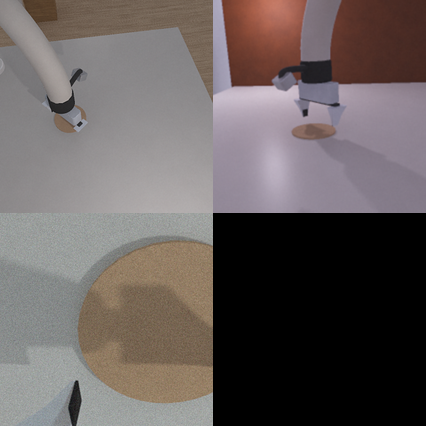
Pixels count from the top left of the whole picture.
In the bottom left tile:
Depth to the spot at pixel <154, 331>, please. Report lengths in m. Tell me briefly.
Somewhere near 0.128 metres.
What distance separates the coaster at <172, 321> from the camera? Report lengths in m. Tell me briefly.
Roughly 0.125 metres.
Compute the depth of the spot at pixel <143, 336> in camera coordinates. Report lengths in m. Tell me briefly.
Depth: 0.131 metres.
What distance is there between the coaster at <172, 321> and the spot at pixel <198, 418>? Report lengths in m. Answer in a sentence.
My estimate is 0.086 metres.
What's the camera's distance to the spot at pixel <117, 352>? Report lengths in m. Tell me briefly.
Roughly 0.137 metres.
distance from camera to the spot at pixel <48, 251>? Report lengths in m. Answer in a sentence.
Its depth is about 0.118 metres.
